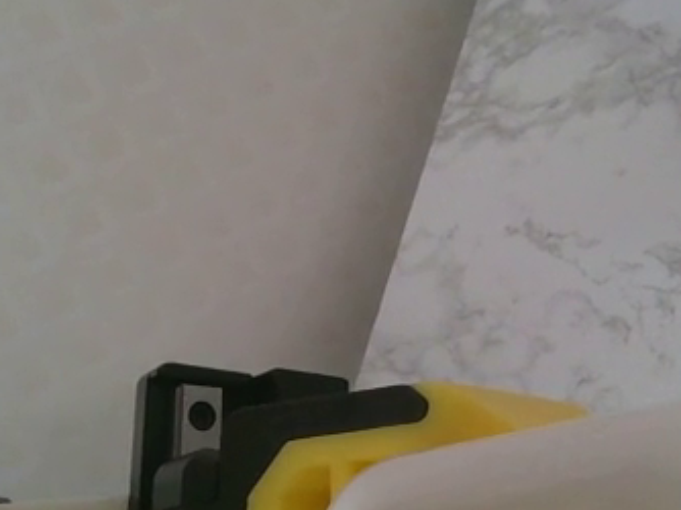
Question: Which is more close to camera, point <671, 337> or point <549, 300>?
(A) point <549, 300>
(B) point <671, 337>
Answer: B

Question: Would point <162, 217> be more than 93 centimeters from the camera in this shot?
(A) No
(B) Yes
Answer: A

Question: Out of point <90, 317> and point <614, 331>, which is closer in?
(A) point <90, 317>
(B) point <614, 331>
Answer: B

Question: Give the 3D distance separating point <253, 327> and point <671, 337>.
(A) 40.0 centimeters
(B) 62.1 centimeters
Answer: A

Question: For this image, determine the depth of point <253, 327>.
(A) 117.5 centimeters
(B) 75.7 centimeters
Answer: B

